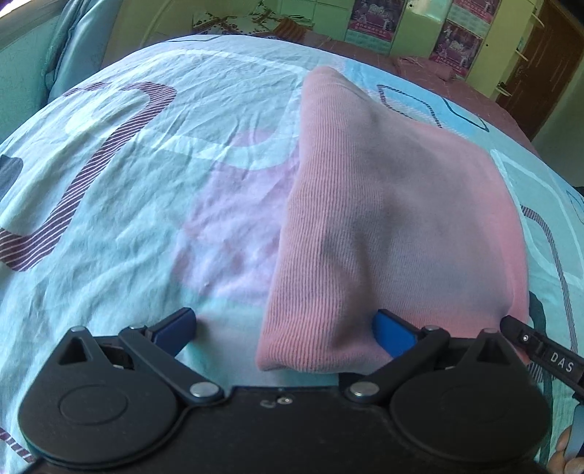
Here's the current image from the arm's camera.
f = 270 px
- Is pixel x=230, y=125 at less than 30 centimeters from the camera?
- Yep.
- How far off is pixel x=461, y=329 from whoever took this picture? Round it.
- 14 centimeters.
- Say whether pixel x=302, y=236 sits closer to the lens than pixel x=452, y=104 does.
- Yep.
